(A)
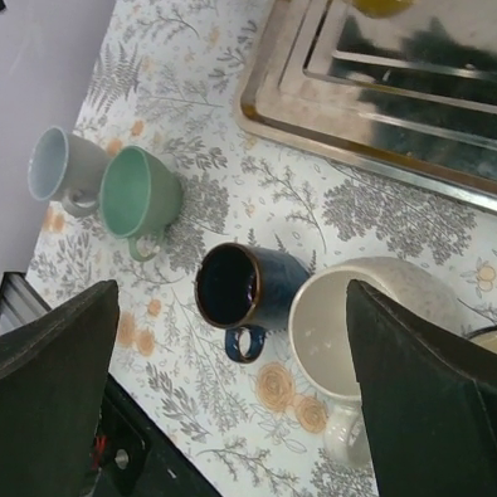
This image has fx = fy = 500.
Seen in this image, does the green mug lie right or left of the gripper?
Left.
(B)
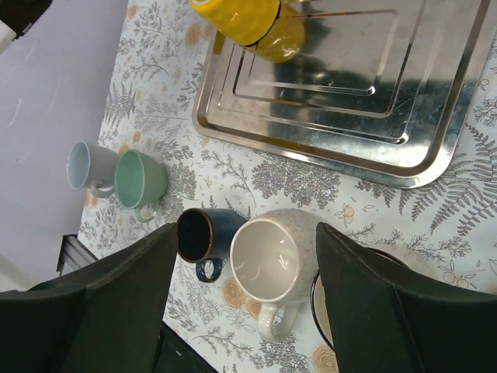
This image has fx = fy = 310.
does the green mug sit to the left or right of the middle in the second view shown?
Left.
